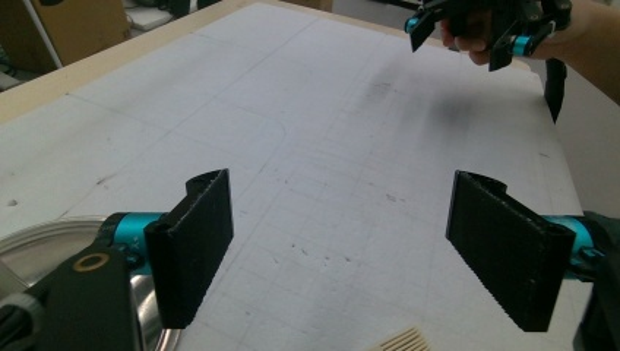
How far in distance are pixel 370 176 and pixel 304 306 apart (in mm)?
134

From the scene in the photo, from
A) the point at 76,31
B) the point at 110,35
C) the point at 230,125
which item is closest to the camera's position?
the point at 230,125

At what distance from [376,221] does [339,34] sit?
38.1 cm

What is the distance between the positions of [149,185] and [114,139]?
7.1 cm

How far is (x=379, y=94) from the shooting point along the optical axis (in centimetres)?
39.5

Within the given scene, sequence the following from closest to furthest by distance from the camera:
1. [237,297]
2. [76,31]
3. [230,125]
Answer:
[237,297] → [230,125] → [76,31]

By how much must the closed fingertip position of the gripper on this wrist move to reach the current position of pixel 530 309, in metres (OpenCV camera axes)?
(0.038, 0.022, -0.045)

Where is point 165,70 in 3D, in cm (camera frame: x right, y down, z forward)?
(-17.5, -12.6, 38.3)

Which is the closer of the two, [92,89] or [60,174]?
[60,174]

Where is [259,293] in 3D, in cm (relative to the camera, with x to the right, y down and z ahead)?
(-3.2, 7.4, 19.9)

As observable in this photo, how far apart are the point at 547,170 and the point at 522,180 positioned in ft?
0.137

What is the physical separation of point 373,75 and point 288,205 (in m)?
0.259

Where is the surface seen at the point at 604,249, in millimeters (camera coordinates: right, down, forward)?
(63, 16, 67)

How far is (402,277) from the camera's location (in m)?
0.218

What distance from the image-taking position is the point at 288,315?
192 millimetres

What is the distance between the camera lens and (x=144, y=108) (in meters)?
0.323

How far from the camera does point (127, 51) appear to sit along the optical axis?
0.438 meters

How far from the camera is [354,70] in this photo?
0.433 meters

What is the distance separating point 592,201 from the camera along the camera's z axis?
1233mm

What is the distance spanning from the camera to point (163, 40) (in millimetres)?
465

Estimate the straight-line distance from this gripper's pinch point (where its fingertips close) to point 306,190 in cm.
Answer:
15.3

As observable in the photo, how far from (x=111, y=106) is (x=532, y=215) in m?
0.364

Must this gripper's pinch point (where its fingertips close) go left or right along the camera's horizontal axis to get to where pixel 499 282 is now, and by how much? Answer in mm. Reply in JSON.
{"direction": "right", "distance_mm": 37}

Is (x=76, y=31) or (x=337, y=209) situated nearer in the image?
(x=337, y=209)

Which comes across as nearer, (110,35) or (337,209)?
(337,209)

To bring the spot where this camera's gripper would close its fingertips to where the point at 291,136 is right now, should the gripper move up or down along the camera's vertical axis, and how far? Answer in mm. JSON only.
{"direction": "up", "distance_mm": 45}

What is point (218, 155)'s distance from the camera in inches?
11.24
